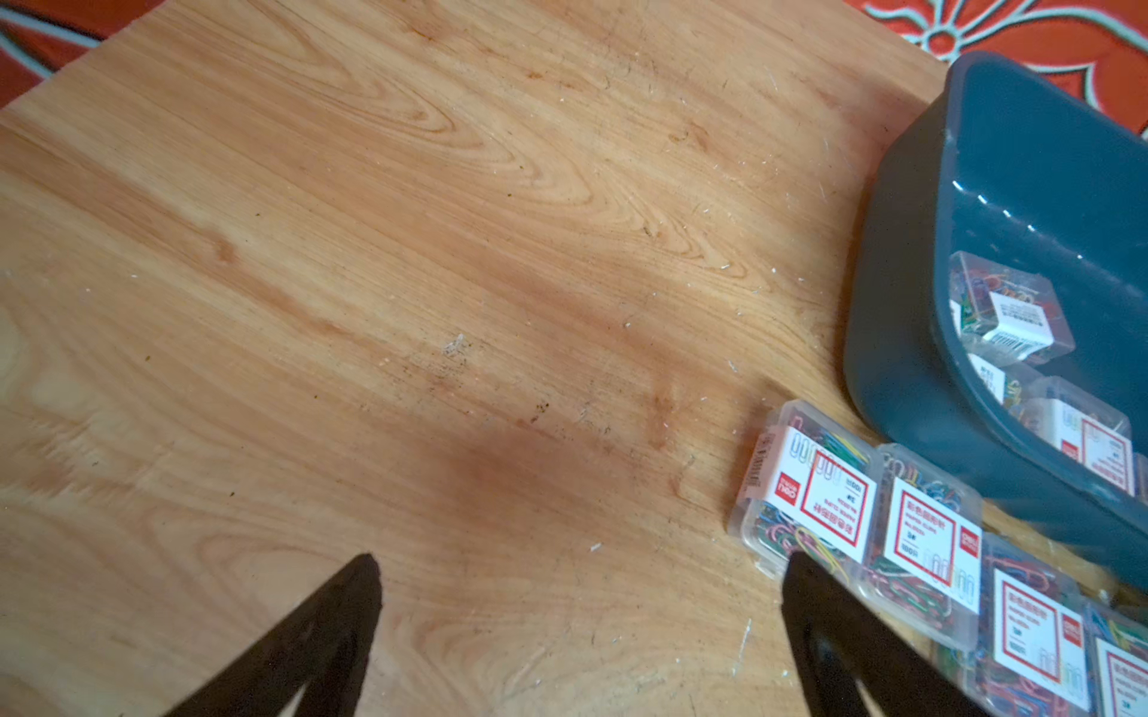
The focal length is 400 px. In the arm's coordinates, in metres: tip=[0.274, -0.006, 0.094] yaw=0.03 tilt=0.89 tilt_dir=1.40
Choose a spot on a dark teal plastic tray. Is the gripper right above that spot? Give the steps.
Dark teal plastic tray: pixel (1014, 177)
Going straight down, the gripper lands at: (535, 554)
Gap right in the image ~ 0.324 m
Gap up in the image ~ 0.222 m
Image right, in the arm's axes = (cos(yaw), sin(yaw)) = (cos(0.03), sin(0.03)) = (1.000, 0.030)
Image up, in the arm's axes = (-sin(yaw), cos(yaw)) = (-0.030, 1.000)
Move = gap right * image right + gap up * image up = 0.324 * (1.000, 0.030) + 0.222 * (-0.030, 1.000) = (0.317, 0.232) m
Goal = tip + move = (0.274, -0.006) + (0.317, 0.232) = (0.591, 0.226) m
Length of the move = sqrt(0.317**2 + 0.232**2) = 0.393 m
Lined up (within 0.02 m)? 0.393 >= 0.02, so no
